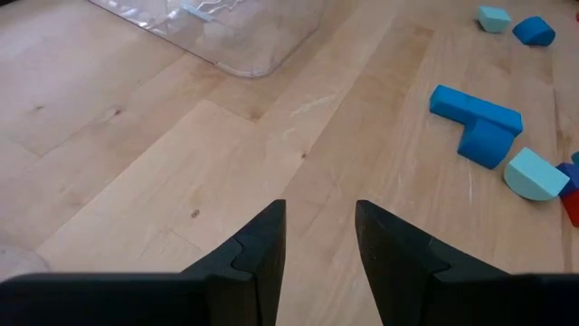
Operator: If I add a logo on one half, which half keeps it off the teal block located at column 536, row 180, right or left?
Robot: Left.
Operator: In a right-to-left scan of the image, is the blue block located at column 534, row 32 met after or before the midpoint?
Robot: Before.
Operator: If the photo is rotated 90 degrees clockwise, which ends up farther left: the blue block located at column 534, row 32 or the teal block located at column 536, row 180?
Robot: The teal block.
Operator: Would the blue block located at column 534, row 32 sit on the right once the photo is rotated through 180 degrees?
Robot: No.
Operator: Rotating the picture 90 degrees counterclockwise, which would sit farther right, the blue block located at column 534, row 32 or the teal block located at column 536, row 180?
Robot: The teal block.
